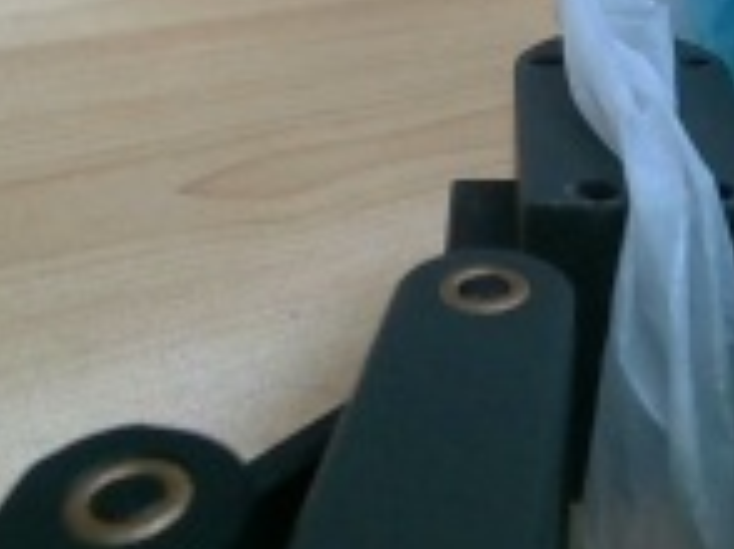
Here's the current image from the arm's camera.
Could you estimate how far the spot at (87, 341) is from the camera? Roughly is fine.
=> 23 centimetres
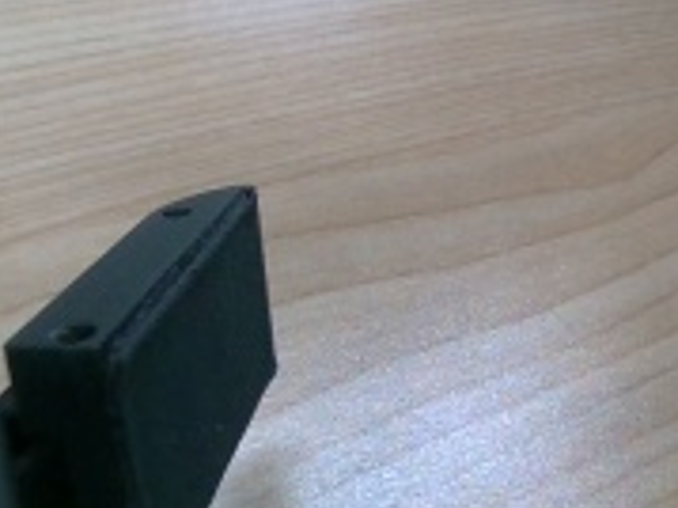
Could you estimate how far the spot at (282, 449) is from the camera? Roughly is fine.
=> 13 centimetres
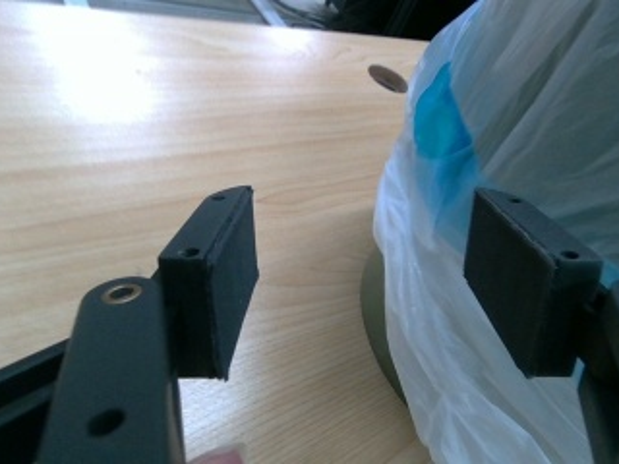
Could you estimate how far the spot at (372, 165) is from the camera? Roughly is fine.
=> 33 centimetres
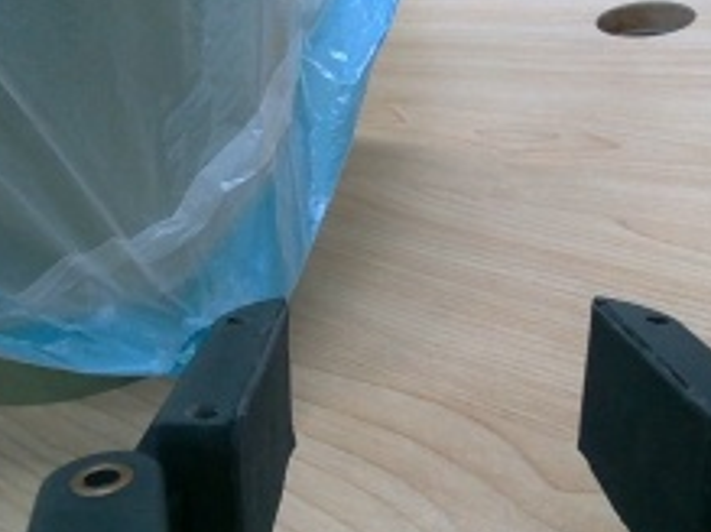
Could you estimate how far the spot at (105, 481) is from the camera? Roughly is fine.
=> 7 centimetres
